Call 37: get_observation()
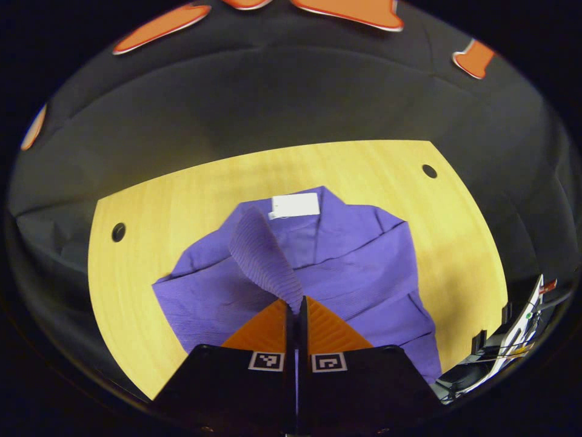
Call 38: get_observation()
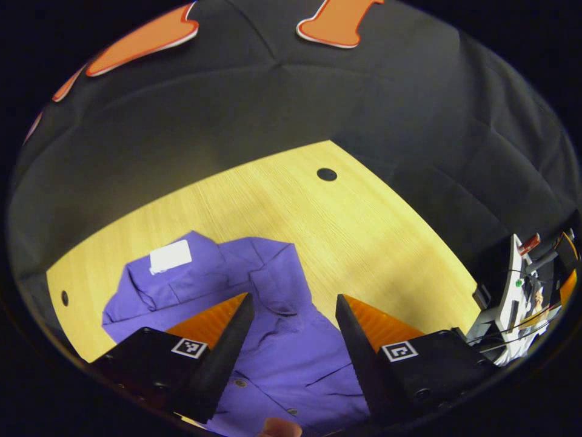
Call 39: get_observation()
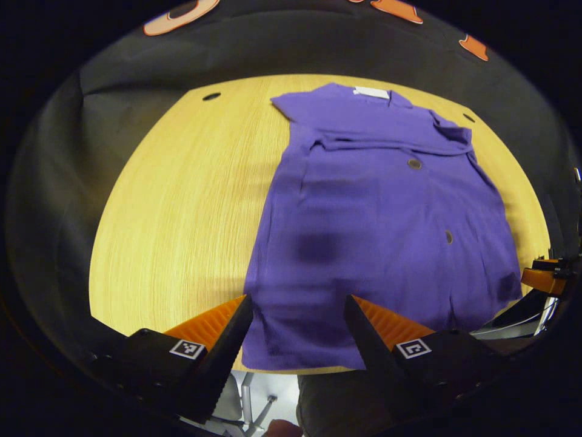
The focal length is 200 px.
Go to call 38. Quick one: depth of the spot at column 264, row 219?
410 millimetres

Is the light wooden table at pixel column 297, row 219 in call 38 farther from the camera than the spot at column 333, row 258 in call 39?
Yes

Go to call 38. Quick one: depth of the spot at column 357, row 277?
338 millimetres

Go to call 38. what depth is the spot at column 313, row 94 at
323 millimetres

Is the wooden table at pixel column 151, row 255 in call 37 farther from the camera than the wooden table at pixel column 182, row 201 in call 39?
Yes

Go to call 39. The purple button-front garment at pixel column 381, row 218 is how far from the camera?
213 millimetres

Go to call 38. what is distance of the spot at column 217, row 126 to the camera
323 millimetres

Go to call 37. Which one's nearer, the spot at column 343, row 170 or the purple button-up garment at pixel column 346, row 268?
The purple button-up garment at pixel column 346, row 268

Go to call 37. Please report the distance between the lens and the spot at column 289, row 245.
360 millimetres

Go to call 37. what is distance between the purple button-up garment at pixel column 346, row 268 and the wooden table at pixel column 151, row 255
416 millimetres

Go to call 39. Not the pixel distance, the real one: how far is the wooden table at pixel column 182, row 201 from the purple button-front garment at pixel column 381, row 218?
275 millimetres

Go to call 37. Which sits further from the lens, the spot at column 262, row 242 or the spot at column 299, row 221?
The spot at column 299, row 221

